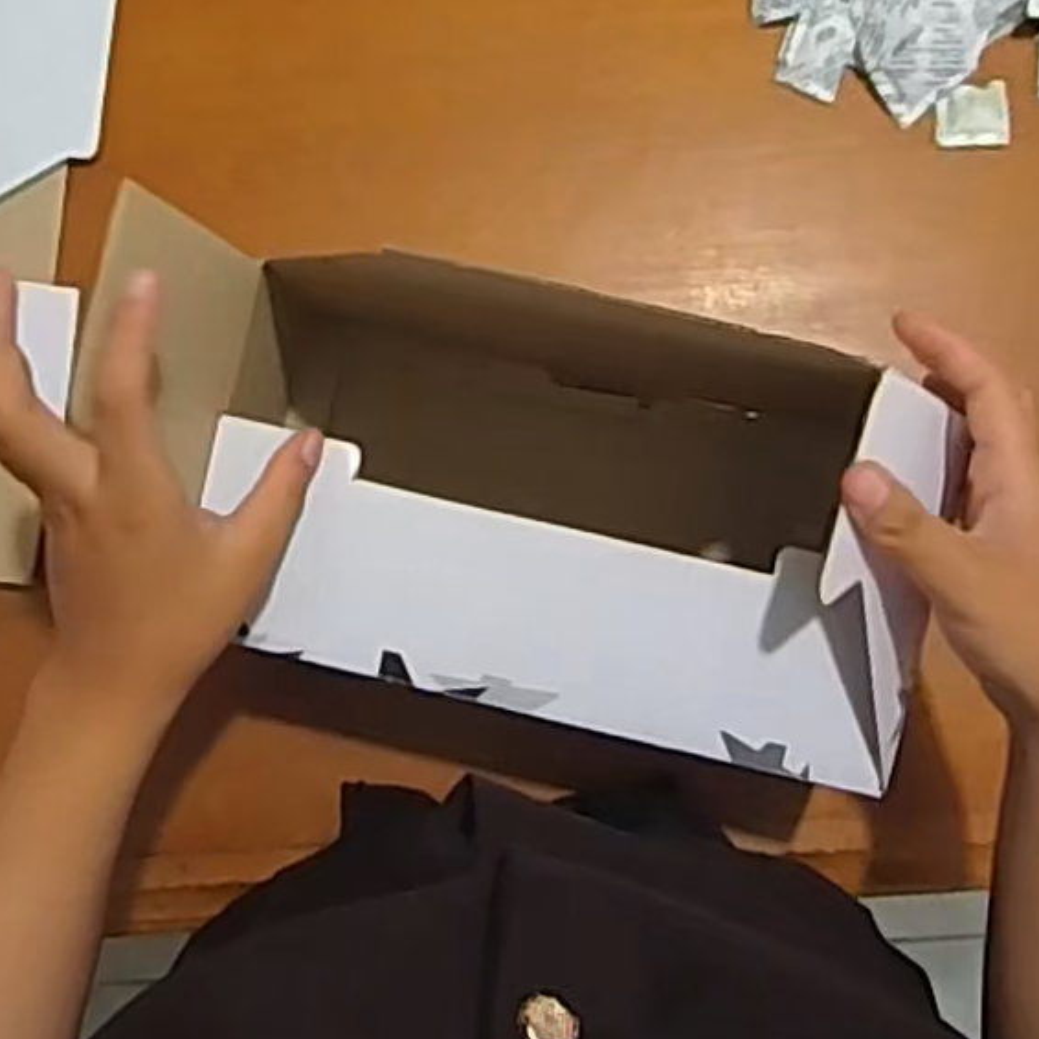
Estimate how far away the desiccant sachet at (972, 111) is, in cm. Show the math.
Edges: (933, 114), (1010, 114)
Physical span ≈ 3.6 cm
Span in the image = 1010 - 933 = 77 px
Focal length ≈ 1230 px
Distance from the camera = focal length · physical span / span in the image = 1230 · 3.6 / 77 = 57.5 cm
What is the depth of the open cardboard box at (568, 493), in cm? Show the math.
Edges: (74, 396), (916, 595)
Physical span ≈ 35.2 cm
Span in the image = √((916 - 74)² + (595 - 396)²) = 865 px
Distance from the camera = focal length · physical span / span in the image = 1230 · 35.2 / 865 = 50.1 cm
